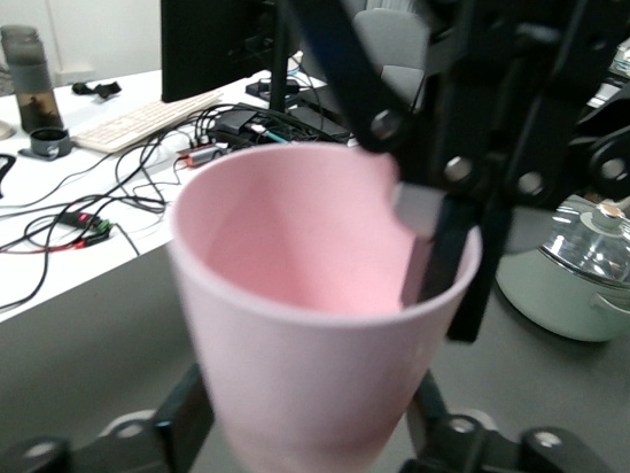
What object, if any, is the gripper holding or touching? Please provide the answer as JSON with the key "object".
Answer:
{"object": "pink cup"}
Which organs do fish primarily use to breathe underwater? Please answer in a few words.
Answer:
Their gills
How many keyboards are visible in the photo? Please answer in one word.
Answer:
One
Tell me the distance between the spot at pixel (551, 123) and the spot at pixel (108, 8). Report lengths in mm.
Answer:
About 2518 mm
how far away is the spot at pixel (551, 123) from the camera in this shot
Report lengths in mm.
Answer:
About 105 mm
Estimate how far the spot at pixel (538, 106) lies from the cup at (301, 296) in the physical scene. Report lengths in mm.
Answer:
About 97 mm
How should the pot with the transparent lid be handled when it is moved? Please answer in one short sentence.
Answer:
Keep the pot level and lift it by its side handles so that the lid does not slide off.
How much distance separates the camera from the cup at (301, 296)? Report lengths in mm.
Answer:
About 161 mm
